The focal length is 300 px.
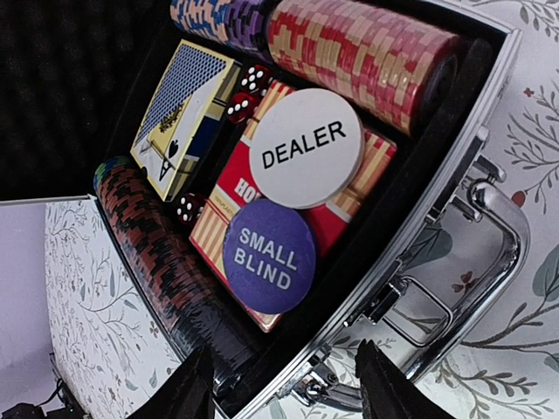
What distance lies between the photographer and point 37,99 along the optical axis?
144mm

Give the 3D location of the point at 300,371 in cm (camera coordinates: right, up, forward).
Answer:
(0.7, -6.2, 10.2)

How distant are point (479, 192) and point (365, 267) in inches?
1.71

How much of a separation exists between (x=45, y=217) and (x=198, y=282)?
0.561 m

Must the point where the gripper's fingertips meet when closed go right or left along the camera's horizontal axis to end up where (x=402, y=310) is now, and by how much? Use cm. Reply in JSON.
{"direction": "right", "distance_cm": 4.9}

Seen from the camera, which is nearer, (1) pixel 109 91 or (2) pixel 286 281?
(2) pixel 286 281

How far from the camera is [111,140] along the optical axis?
0.192 metres

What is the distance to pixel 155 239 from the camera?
5.95 inches

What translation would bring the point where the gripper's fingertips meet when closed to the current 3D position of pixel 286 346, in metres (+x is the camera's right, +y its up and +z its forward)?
(0.001, 0.001, 0.007)

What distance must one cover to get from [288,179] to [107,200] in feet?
0.442

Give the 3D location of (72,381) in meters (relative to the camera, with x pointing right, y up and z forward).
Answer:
(-0.382, -0.318, 0.389)

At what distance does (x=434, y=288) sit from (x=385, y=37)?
94 mm

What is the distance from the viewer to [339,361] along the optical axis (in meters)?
0.126

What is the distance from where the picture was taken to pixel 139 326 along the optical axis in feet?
0.749

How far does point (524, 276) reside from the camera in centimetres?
8.4

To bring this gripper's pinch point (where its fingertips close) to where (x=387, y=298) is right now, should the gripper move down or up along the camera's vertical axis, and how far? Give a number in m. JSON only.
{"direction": "up", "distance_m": 0.024}

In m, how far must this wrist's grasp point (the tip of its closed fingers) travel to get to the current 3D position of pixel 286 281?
0.030

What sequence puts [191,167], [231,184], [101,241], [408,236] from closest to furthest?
[408,236] → [231,184] → [191,167] → [101,241]

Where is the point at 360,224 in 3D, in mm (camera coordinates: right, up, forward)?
(28, -6, 102)

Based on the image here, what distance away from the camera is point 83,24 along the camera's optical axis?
139mm

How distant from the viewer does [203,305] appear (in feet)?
0.423

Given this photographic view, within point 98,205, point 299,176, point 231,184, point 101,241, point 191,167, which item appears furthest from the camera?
point 101,241

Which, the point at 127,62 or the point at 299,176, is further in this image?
the point at 127,62

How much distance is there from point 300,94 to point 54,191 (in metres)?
0.206

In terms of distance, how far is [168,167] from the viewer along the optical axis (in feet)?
0.540

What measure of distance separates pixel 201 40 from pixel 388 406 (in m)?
0.204

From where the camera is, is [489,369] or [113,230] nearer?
[489,369]
